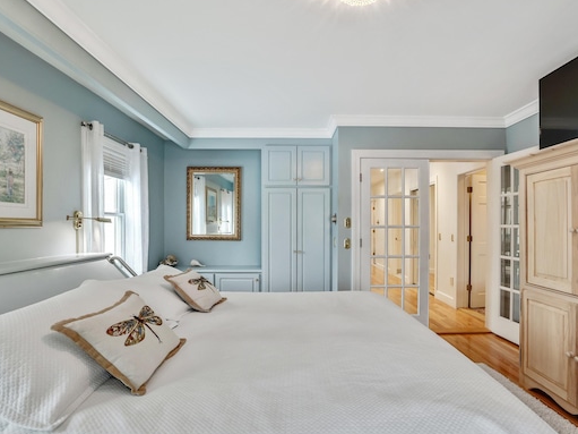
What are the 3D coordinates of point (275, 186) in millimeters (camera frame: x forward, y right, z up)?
(3638, -157, 385)

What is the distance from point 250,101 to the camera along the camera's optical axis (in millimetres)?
2783

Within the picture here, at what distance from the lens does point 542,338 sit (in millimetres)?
1928

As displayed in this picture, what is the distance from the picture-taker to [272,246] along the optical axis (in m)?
3.62

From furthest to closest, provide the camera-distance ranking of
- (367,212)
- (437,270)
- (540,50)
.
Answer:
(437,270), (367,212), (540,50)

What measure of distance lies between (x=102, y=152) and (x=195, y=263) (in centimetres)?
180

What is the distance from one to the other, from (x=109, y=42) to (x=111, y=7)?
1.26ft

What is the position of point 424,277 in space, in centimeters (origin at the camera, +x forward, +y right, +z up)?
(315, 154, -68)

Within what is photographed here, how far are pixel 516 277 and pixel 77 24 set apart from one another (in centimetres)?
418

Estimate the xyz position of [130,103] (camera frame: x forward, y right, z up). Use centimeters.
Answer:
(241, -128, 92)

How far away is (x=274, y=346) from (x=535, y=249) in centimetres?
202

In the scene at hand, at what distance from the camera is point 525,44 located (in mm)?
1823

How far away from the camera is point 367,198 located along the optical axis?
318 cm

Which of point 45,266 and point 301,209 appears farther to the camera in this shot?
point 301,209

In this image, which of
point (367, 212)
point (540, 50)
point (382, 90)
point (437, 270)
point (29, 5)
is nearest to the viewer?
point (29, 5)

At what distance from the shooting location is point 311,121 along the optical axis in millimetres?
3309

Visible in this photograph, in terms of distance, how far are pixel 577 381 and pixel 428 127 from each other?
98.7 inches

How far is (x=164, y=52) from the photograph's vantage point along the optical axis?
2020mm

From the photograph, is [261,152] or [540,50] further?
[261,152]

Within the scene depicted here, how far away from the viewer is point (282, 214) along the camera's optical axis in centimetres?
362

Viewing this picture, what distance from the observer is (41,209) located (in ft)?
6.13

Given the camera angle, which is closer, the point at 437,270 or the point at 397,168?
the point at 397,168

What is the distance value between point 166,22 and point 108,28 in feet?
1.29
